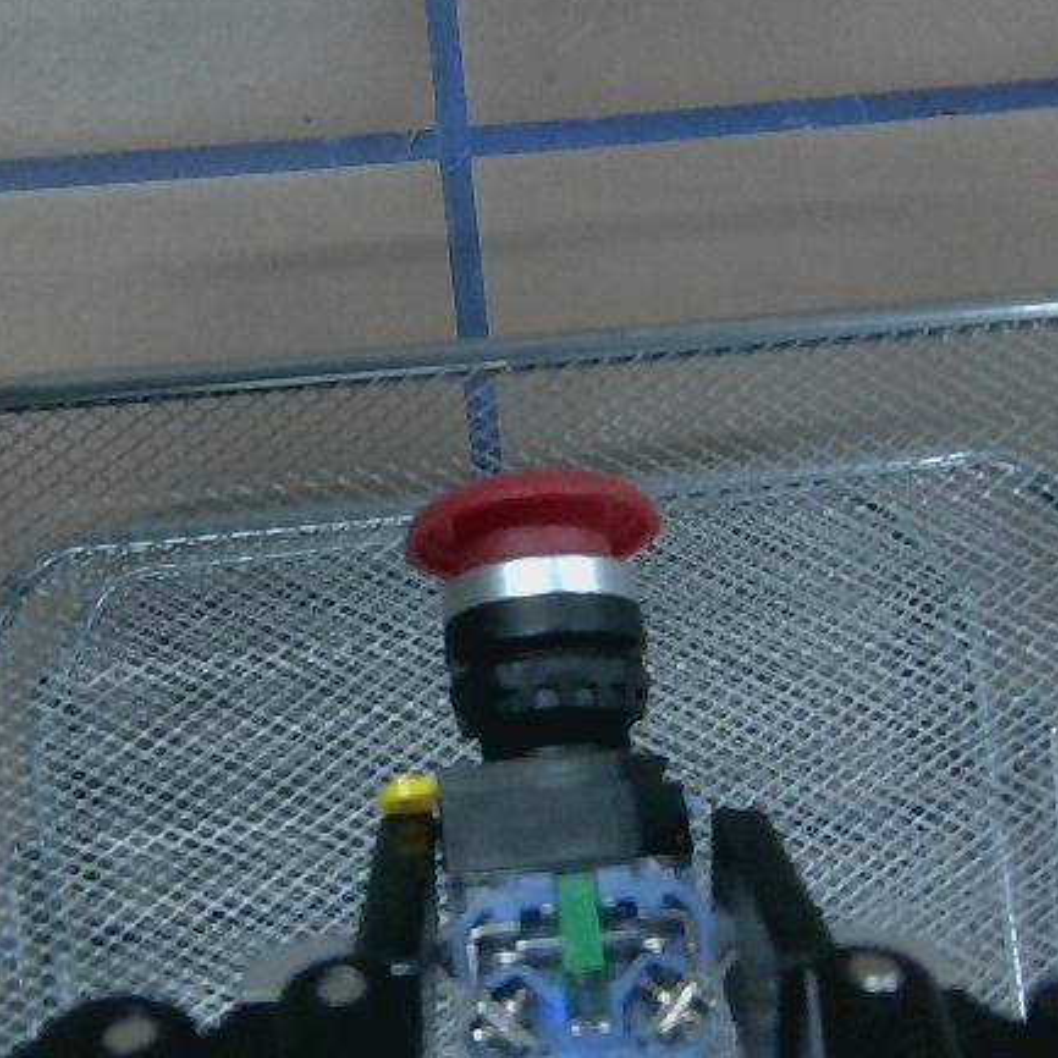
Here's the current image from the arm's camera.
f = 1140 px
From one end to the other, the red-capped button is roughly 3.7 cm.
Side to side, the width of the red-capped button is about 1.2 cm.
From the viewpoint of this photo, the red-capped button is 16.3 cm away.
